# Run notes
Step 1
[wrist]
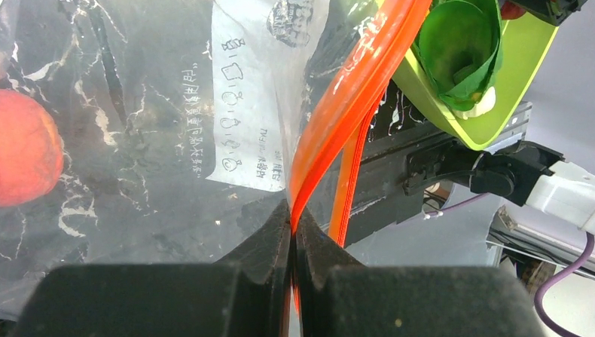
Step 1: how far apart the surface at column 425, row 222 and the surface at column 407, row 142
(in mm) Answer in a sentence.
The Euclidean distance from the surface at column 425, row 222 to the surface at column 407, row 142 measures 184 mm.

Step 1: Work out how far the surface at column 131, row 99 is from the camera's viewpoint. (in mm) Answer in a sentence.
Relative to the camera, the surface at column 131, row 99 sits at a depth of 253 mm.

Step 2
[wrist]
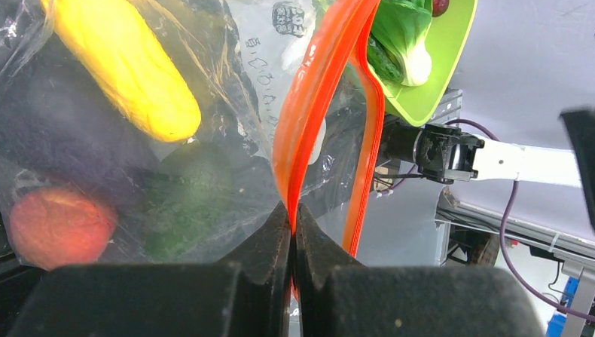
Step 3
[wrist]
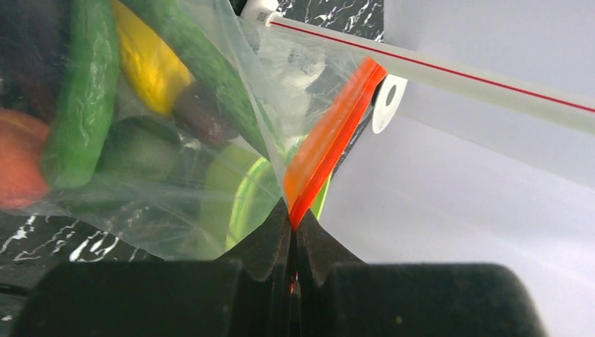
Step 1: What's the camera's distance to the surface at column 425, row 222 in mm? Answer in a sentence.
The camera depth at the surface at column 425, row 222 is 580 mm.

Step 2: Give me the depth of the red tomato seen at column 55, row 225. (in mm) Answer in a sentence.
The distance between the lens and the red tomato seen at column 55, row 225 is 230 mm.

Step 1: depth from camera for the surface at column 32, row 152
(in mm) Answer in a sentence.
The range from the camera to the surface at column 32, row 152 is 227 mm.

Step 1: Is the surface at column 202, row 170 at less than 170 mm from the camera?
no

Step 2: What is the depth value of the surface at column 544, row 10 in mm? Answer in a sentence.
Measured from the camera, the surface at column 544, row 10 is 596 mm away.

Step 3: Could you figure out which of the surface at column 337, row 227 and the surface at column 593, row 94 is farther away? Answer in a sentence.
Of the surface at column 337, row 227 and the surface at column 593, row 94, the camera is farther from the surface at column 337, row 227.

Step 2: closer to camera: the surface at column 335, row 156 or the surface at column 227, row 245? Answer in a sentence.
Of the surface at column 335, row 156 and the surface at column 227, row 245, the lower depth value goes to the surface at column 227, row 245.

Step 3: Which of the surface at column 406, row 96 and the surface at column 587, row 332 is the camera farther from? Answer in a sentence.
Between the surface at column 406, row 96 and the surface at column 587, row 332, the object deeper in the scene is the surface at column 406, row 96.

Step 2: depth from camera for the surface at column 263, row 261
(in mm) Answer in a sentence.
Along the camera's viewing axis, the surface at column 263, row 261 is 80 mm out.

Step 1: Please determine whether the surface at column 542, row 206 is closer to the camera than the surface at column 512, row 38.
yes

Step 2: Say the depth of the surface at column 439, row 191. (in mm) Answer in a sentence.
Seen from the camera, the surface at column 439, row 191 lies at a depth of 814 mm.

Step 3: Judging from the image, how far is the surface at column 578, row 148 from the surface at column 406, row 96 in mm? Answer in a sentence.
The estimated distance from the surface at column 406, row 96 to the surface at column 578, row 148 is 418 mm.

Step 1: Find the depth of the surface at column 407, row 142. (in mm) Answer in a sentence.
The camera depth at the surface at column 407, row 142 is 476 mm.

